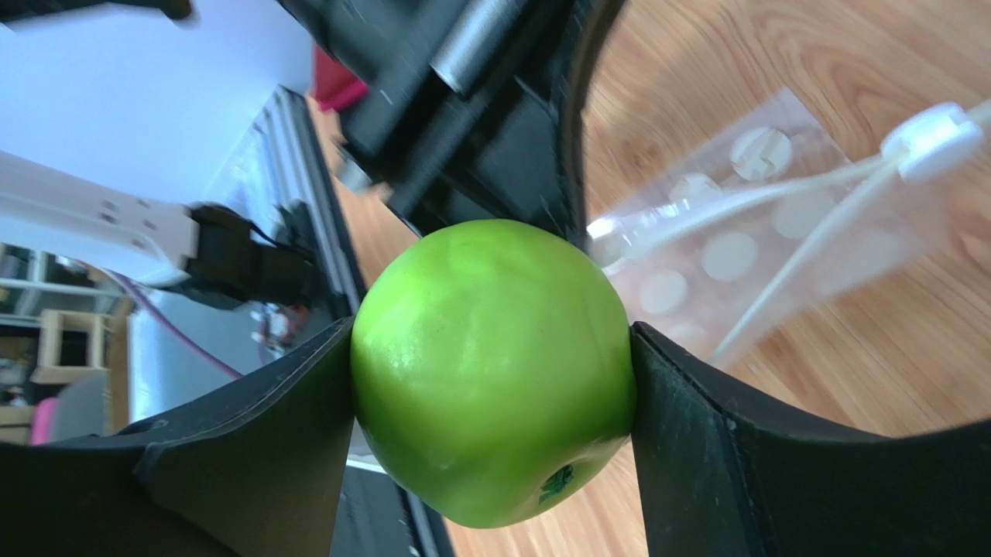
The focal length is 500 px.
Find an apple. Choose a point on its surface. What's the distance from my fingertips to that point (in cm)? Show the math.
Where the fingertips would meet: pixel (487, 334), depth ≈ 14.9 cm
Apple: pixel (493, 368), depth ≈ 10.7 cm
Ahead = object depth - fingertip depth = 10.7 - 14.9 = -4.2 cm
Right of the fingertips ≈ 0.2 cm
Down from the fingertips ≈ 0.3 cm
Straight-line distance = √(ahead² + right² + down²) = √((-4.2)² + 0.2² + 0.3²) = 4.2 cm
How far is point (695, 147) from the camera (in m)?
0.305
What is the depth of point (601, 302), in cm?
12.3
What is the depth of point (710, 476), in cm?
8.3
